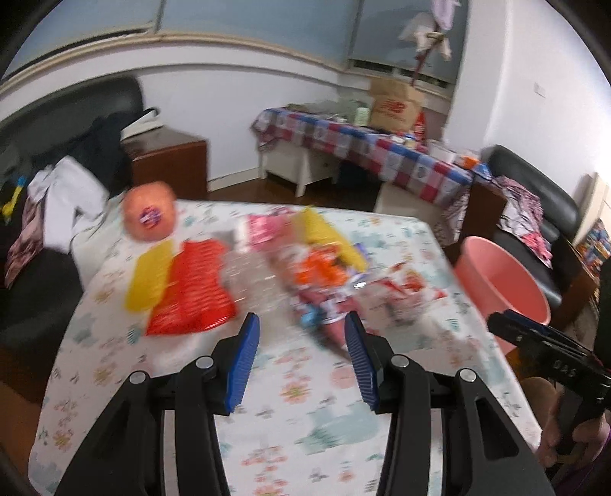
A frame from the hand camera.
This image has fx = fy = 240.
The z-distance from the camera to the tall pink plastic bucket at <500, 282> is 14.6 inches.
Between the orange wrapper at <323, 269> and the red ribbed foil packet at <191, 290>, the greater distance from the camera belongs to the orange wrapper.
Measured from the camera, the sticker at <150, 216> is 9.3 inches away.
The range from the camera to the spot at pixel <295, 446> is 5.2 inches.
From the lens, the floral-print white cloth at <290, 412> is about 6.1 inches away.
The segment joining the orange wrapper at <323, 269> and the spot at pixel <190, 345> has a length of 5.4 inches.
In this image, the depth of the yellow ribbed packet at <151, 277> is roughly 7.6 inches.
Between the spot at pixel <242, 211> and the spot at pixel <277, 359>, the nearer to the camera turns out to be the spot at pixel <277, 359>.
